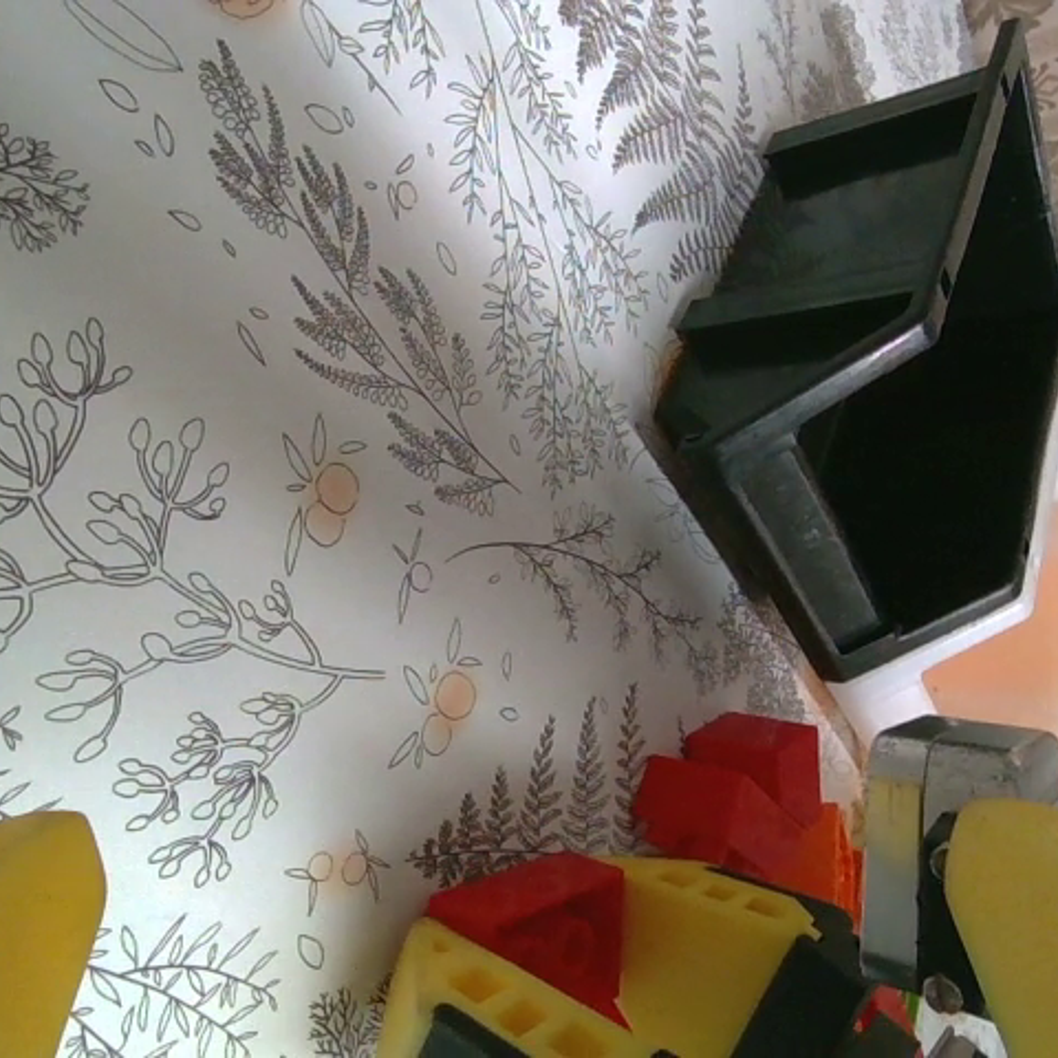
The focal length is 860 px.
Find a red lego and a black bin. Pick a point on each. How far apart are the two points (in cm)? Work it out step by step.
Red lego: at (772, 750), depth ≈ 25.6 cm
Black bin: at (880, 483), depth ≈ 32.7 cm
Offset in the image plane ≈ 10.5 cm
Depth offset = 32.7 - 25.6 = 7.1 cm
Distance = √(offset in the image plane² + depth offset²) = √(10.5² + 7.1²) = 12.7 cm
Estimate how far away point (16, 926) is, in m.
0.080
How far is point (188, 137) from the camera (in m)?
0.152
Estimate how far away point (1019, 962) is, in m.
0.082
